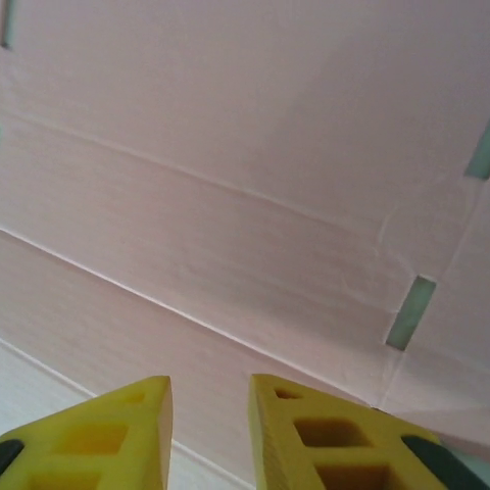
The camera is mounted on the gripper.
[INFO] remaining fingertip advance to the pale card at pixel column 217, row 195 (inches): 1.7
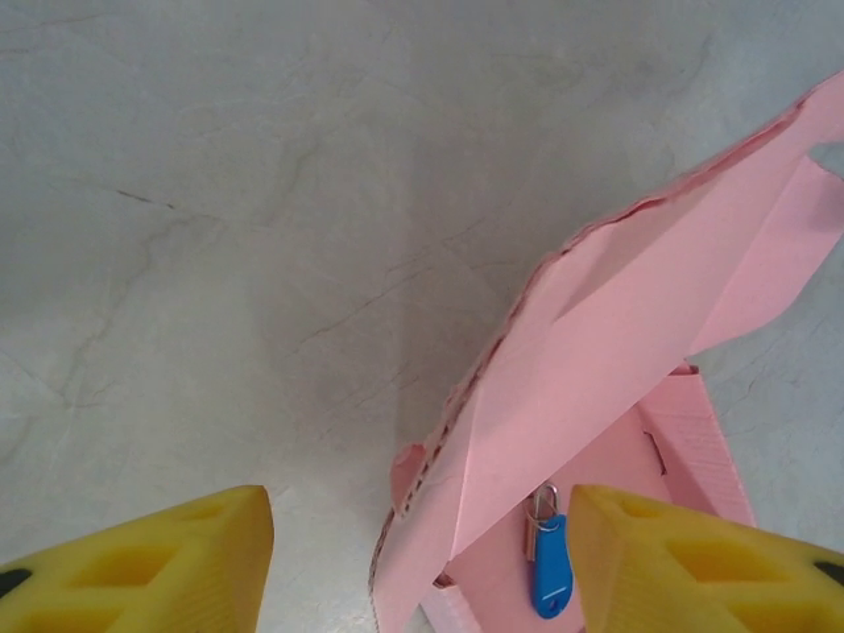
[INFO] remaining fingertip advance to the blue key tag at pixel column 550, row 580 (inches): 3.3
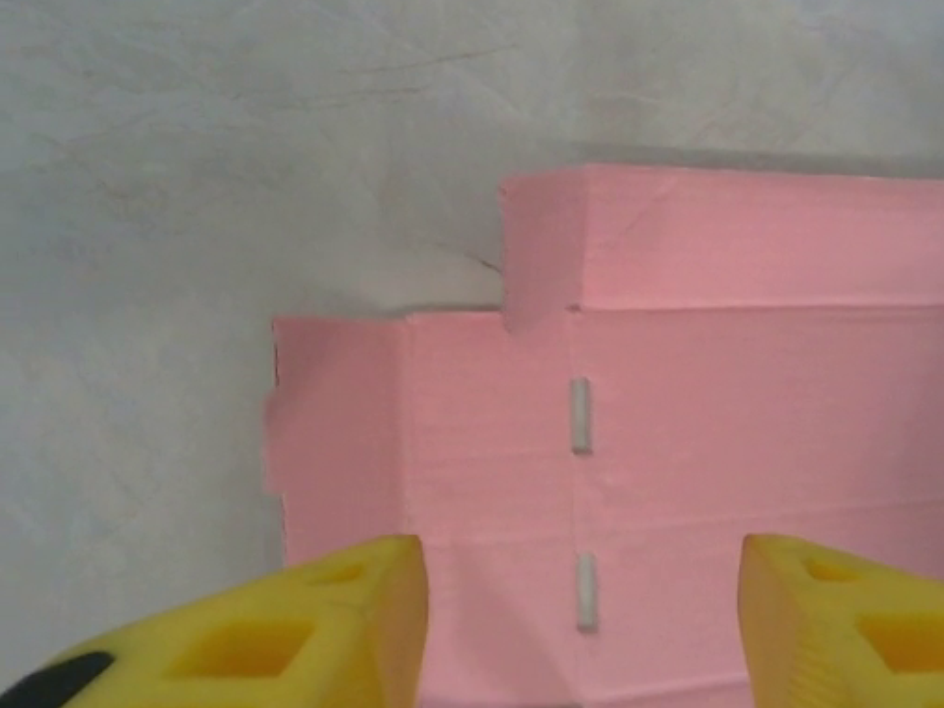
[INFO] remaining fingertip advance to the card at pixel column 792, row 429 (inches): 4.1
